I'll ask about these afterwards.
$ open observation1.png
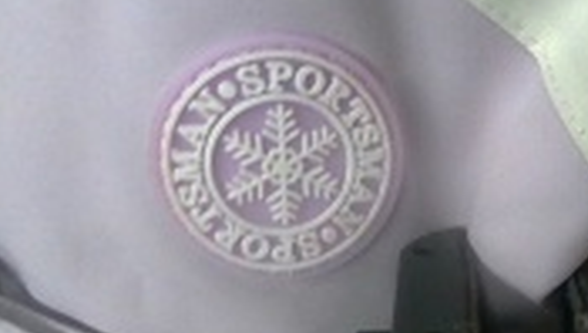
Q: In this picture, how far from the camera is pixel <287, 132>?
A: It's 0.091 metres away.
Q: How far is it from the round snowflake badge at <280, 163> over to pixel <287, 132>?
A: Close to 0.004 metres.
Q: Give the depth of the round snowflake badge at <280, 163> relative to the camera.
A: Roughly 0.092 metres from the viewpoint.
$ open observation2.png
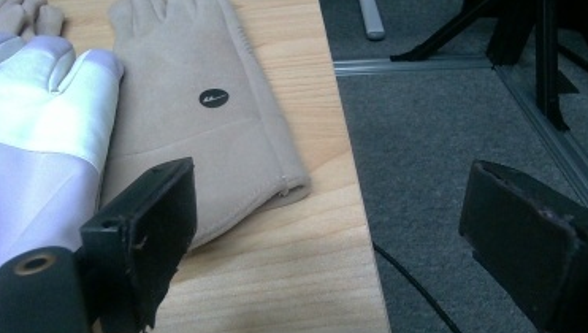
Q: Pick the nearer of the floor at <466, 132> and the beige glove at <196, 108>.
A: The beige glove is nearer the lens.
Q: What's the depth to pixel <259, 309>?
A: Looks like 0.116 metres.
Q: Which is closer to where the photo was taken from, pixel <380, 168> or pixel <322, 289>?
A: That's pixel <322, 289>.
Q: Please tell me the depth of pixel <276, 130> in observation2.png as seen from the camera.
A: The depth is 0.160 metres.
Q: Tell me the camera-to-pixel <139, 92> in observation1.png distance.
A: 0.094 metres or so.
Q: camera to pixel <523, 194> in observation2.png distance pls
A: It's roughly 0.073 metres from the lens.
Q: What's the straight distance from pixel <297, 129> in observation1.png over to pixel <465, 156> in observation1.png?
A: Best guess: 0.021 metres.
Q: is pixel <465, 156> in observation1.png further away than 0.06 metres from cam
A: yes
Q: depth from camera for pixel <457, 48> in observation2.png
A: It's roughly 1.311 metres from the lens.
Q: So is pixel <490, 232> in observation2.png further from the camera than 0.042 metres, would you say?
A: yes
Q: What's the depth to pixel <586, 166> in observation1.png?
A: Estimated at 0.082 metres.
